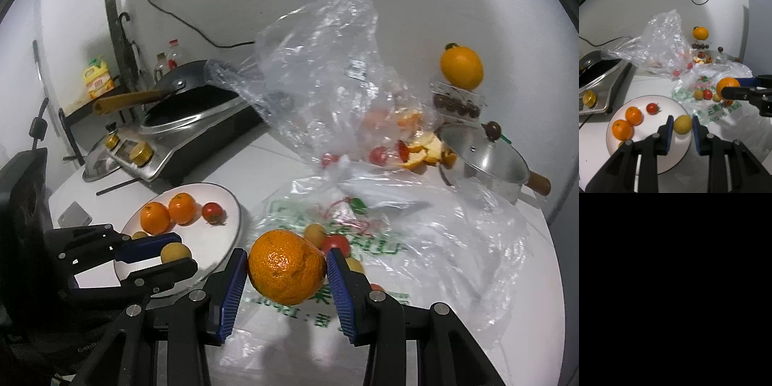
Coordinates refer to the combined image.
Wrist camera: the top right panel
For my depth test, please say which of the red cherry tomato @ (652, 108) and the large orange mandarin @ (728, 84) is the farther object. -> The red cherry tomato.
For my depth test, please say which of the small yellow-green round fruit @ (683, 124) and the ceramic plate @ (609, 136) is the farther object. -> The ceramic plate.
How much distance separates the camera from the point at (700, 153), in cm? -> Approximately 6 centimeters.
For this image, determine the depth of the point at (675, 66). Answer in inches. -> Approximately 12 inches.
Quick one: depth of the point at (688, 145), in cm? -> Approximately 12 centimeters.
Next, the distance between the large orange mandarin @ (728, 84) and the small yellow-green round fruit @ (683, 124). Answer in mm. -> Approximately 90 millimeters.
